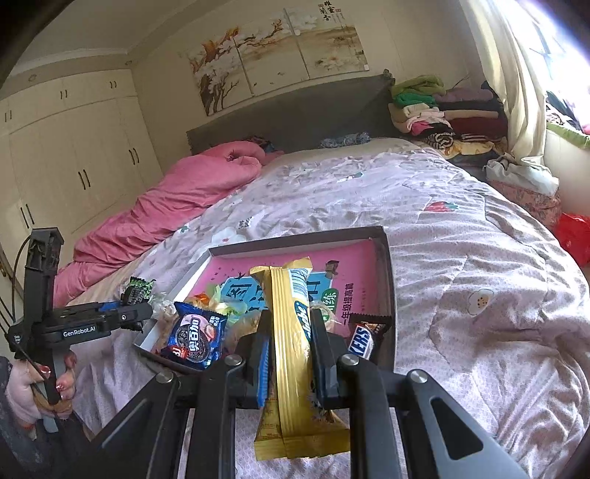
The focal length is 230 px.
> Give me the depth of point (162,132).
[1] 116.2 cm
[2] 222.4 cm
[2] 222.4 cm
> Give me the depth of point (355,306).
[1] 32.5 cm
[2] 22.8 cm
[2] 22.8 cm
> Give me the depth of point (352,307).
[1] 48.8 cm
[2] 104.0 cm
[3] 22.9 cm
[3] 22.9 cm
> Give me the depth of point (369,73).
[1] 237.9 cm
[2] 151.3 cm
[2] 151.3 cm
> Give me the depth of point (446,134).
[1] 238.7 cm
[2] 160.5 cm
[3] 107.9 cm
[3] 107.9 cm
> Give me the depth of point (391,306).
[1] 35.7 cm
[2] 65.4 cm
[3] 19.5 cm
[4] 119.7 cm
[3] 19.5 cm
